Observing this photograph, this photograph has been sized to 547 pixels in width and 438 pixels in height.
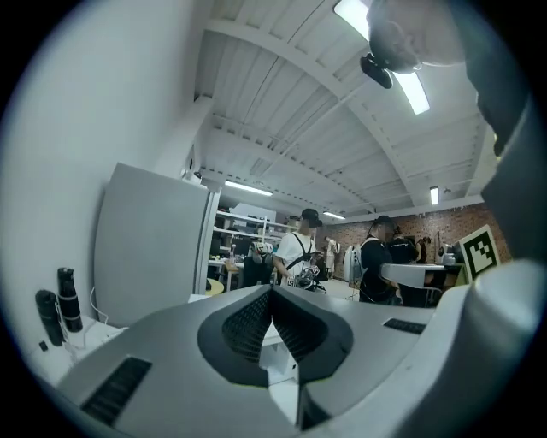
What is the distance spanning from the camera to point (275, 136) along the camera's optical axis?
1.890 m

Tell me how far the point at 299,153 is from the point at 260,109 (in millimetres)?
1078

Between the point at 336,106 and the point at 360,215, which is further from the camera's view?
the point at 360,215

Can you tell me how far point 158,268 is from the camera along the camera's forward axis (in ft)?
1.436

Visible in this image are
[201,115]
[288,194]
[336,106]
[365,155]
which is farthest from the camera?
[288,194]

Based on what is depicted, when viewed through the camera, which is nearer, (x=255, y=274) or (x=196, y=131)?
(x=196, y=131)

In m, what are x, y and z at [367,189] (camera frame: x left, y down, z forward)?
(-2.510, -0.804, 2.989)

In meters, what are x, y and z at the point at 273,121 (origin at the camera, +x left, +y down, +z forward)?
(-0.003, -1.420, 1.600)

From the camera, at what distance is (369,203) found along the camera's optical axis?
3425 millimetres

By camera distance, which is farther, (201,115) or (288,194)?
(288,194)

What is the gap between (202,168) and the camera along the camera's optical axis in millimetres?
3057

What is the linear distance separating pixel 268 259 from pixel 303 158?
1970 mm

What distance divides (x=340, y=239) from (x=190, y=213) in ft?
16.935

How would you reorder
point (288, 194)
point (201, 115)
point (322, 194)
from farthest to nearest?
point (288, 194)
point (322, 194)
point (201, 115)

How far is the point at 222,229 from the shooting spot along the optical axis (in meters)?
3.037

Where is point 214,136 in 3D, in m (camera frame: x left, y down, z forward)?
(0.965, -1.364, 1.802)

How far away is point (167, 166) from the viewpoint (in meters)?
0.954

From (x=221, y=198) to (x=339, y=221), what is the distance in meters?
4.348

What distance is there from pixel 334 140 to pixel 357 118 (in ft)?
1.703

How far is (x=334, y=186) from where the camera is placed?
3.025 m

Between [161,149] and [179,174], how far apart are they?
1.009ft

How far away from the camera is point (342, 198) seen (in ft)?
12.579

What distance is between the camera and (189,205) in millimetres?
550
